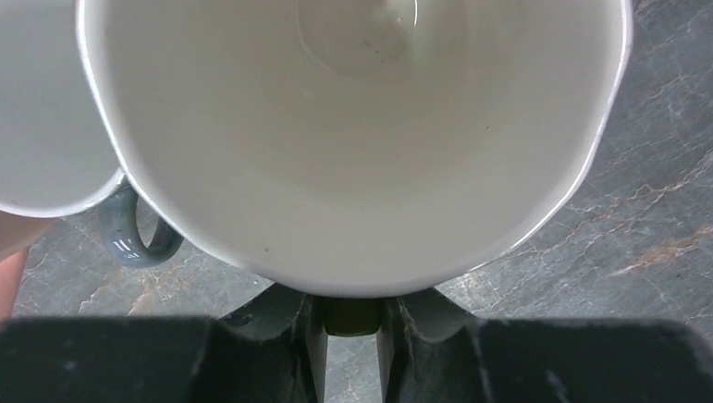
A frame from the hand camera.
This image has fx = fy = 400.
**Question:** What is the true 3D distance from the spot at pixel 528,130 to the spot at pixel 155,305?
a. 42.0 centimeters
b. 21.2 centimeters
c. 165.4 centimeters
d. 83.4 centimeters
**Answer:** b

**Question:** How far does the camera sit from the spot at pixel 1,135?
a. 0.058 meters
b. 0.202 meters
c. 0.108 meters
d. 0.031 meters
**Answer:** c

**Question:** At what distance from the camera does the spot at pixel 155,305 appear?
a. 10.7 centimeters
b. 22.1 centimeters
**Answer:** b

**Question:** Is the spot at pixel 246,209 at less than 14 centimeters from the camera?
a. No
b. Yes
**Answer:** b

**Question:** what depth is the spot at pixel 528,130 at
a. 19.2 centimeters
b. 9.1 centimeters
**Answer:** b

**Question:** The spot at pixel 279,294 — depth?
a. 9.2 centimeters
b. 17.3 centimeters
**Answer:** a

